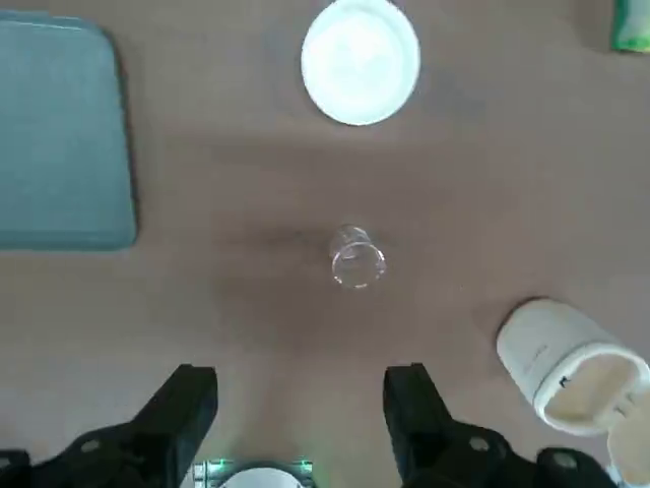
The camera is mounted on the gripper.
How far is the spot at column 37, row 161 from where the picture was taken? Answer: approx. 435mm
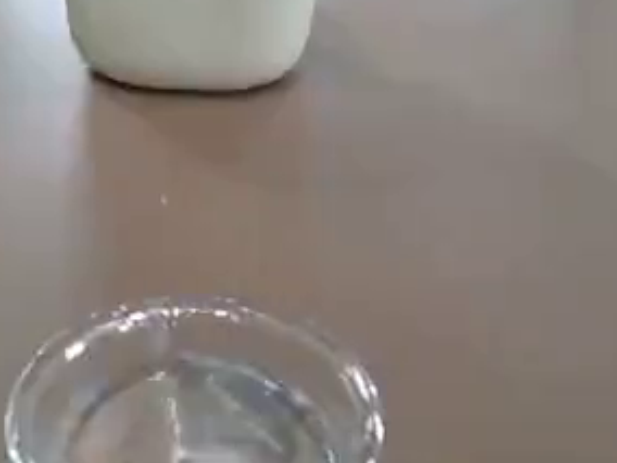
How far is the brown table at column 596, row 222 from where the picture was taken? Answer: approx. 343mm
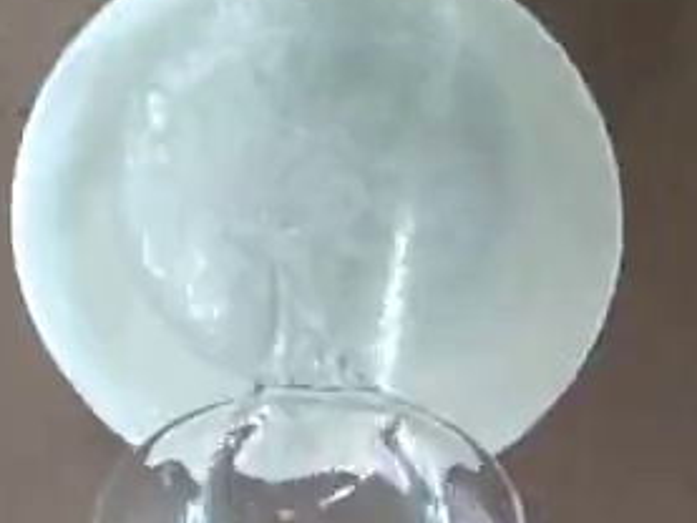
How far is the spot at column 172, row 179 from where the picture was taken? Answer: approx. 212mm
